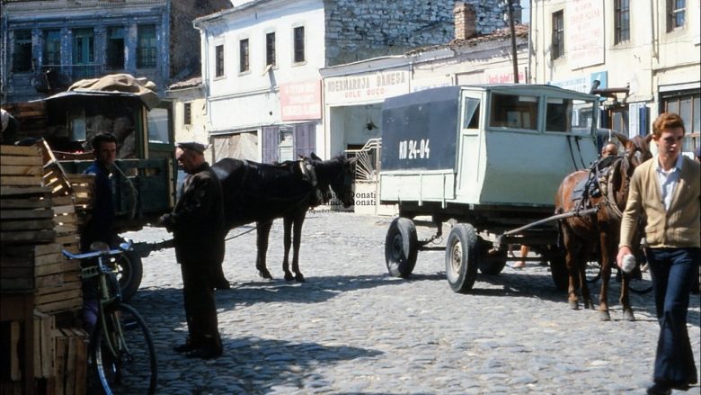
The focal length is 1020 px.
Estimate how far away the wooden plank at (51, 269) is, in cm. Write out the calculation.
Endpoints: (34, 272), (64, 266)
Actual size: about 21.3 cm
Size in pixels = sqrt((64 - 34)^2 + (272 - 266)^2) = 31 px
Distance from the camera = focal length * actual size / size in pixels = 1020 * 21.3 / 31 = 700.8 cm
